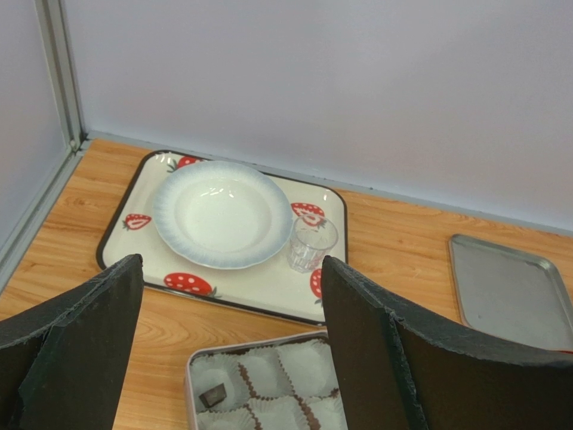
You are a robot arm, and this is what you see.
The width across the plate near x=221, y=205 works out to 8in.
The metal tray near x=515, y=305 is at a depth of 23in.
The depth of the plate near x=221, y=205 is 24in.
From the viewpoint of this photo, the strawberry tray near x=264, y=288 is 21in away.
